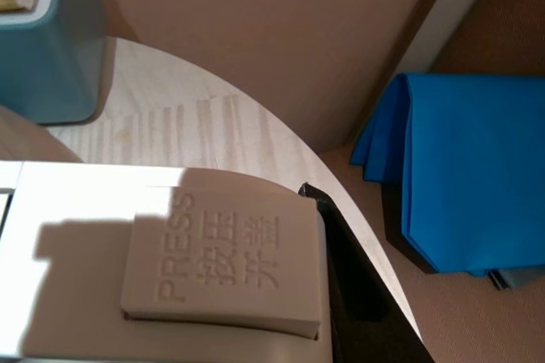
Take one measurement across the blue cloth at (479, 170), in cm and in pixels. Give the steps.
True size ≈ 24.9 cm
Endpoints: (477, 274), (482, 76)
Size in the image = √((482 - 477)² + (274 - 76)²) = 198 px
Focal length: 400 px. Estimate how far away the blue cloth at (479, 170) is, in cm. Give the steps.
Depth = focal length · true size / size in the image = 400 · 24.9 / 198 = 50.3 cm
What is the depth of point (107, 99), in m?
0.30
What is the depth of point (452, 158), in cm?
47.0
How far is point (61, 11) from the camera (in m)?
0.22
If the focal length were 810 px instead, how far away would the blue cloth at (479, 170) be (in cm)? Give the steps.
Depth = focal length · true size / size in the image = 810 · 24.9 / 198 = 101.9 cm
